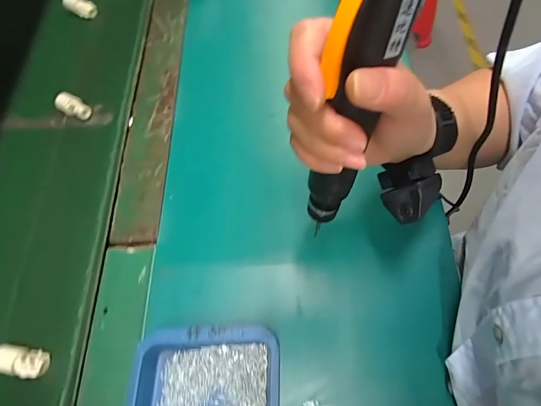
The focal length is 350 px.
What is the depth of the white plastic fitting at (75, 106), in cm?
42.7
